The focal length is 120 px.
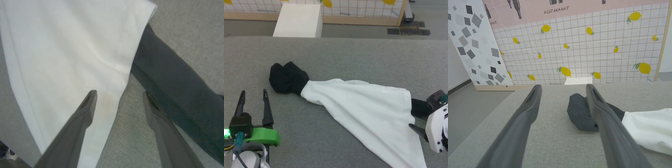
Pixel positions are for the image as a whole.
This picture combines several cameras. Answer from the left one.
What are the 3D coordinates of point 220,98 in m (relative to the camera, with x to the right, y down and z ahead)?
(0.129, 0.018, 0.129)

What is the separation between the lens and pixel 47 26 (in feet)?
0.54

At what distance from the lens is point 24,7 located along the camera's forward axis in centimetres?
16.6

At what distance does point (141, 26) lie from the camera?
0.14 m

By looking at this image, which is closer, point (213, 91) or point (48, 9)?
point (213, 91)

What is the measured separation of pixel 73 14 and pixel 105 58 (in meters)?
0.08

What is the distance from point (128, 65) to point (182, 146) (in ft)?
0.35

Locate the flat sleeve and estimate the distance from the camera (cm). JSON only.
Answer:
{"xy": [176, 79], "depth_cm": 13.8}

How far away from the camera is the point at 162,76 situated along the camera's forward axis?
141 millimetres

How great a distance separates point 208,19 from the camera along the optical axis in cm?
14.8

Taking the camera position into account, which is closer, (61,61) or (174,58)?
(174,58)

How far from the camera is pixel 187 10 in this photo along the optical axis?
0.496ft

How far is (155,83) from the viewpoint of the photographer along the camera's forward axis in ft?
0.47

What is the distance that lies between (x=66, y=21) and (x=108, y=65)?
0.09 metres

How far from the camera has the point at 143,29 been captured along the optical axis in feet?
0.46

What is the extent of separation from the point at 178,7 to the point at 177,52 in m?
0.07

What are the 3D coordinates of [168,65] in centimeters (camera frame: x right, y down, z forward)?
(7.0, -2.4, 14.1)
